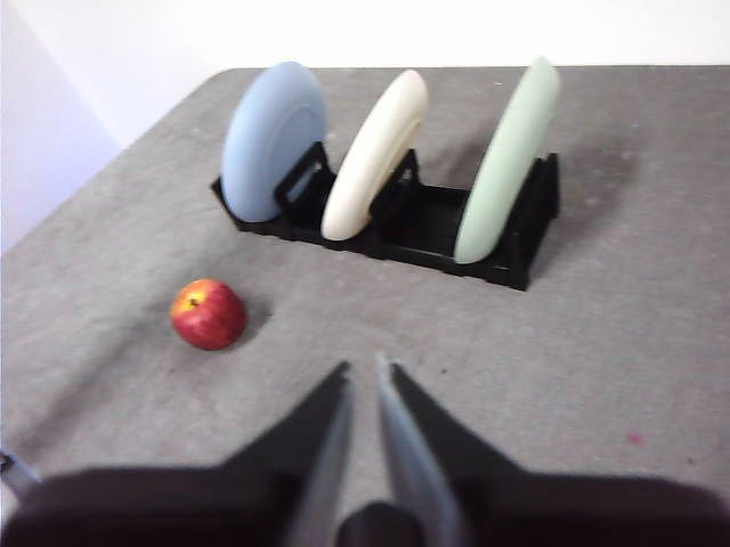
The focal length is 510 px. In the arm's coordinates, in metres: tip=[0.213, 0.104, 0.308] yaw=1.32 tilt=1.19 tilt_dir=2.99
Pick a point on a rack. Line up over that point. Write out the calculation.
Rack: at (501, 267)
Where the gripper would land: below the picture
Offset right in the picture: about 0.064 m
Offset up in the picture: about 0.282 m
Picture right, in the arm's axes = (cos(yaw), sin(yaw)) = (cos(1.32), sin(1.32)) = (0.248, 0.969)
Picture up, in the arm's axes = (-sin(yaw), cos(yaw)) = (-0.969, 0.248)
Move = offset right * picture right + offset up * picture up = 0.064 * (0.248, 0.969) + 0.282 * (-0.969, 0.248) = (-0.257, 0.132) m
Target = tip + move = (0.213, 0.104) + (-0.257, 0.132) = (-0.044, 0.236) m
Length of the move = sqrt((-0.257)^2 + 0.132^2) = 0.289 m
Lined up already (within 0.02 m)? 0.289 >= 0.02, so no
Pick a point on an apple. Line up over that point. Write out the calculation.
Apple: at (209, 313)
Where the gripper would land: below the picture
Offset right in the picture: about -0.229 m
Offset up in the picture: about 0.266 m
Picture right, in the arm's axes = (cos(yaw), sin(yaw)) = (cos(1.32), sin(1.32)) = (0.248, 0.969)
Picture up, in the arm's axes = (-sin(yaw), cos(yaw)) = (-0.969, 0.248)
Move = offset right * picture right + offset up * picture up = -0.229 * (0.248, 0.969) + 0.266 * (-0.969, 0.248) = (-0.315, -0.156) m
Target = tip + move = (0.213, 0.104) + (-0.315, -0.156) = (-0.102, -0.052) m
Length of the move = sqrt((-0.315)^2 + (-0.156)^2) = 0.352 m
Lined up already (within 0.02 m)? 0.352 >= 0.02, so no
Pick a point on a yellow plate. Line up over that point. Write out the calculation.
Yellow plate: at (376, 154)
Where the gripper would land: below the picture
Offset right in the picture: about -0.031 m
Offset up in the picture: about 0.339 m
Picture right, in the arm's axes = (cos(yaw), sin(yaw)) = (cos(1.32), sin(1.32)) = (0.248, 0.969)
Picture up, in the arm's axes = (-sin(yaw), cos(yaw)) = (-0.969, 0.248)
Move = offset right * picture right + offset up * picture up = -0.031 * (0.248, 0.969) + 0.339 * (-0.969, 0.248) = (-0.336, 0.054) m
Target = tip + move = (0.213, 0.104) + (-0.336, 0.054) = (-0.123, 0.158) m
Length of the move = sqrt((-0.336)^2 + 0.054^2) = 0.340 m
Lined up already (within 0.02 m)? 0.340 >= 0.02, so no
